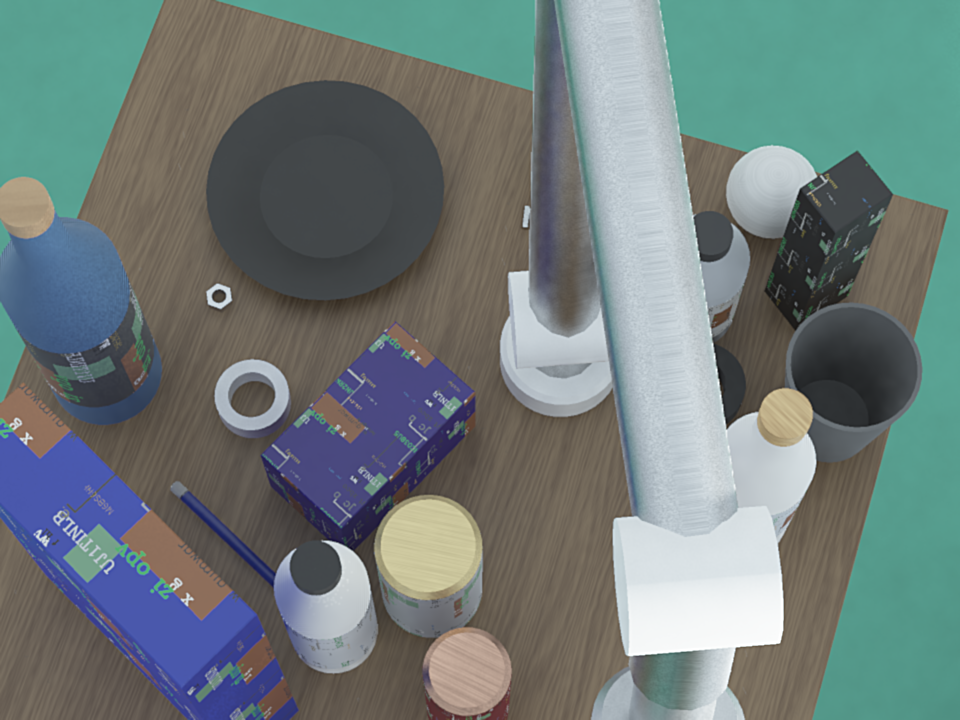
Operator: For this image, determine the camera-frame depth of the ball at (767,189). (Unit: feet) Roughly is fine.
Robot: 5
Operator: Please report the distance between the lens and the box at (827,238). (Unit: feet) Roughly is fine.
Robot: 5
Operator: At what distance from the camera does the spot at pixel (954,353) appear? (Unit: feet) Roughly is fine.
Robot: 8
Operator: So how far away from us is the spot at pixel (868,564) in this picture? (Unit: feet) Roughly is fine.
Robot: 8
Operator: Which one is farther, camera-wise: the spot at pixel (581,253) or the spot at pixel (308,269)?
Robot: spot at pixel (308,269)
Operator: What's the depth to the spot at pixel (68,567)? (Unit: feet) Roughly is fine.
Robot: 4
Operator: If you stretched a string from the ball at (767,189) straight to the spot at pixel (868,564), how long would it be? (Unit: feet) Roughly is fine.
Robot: 3
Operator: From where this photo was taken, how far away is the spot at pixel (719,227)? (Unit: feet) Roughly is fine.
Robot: 5
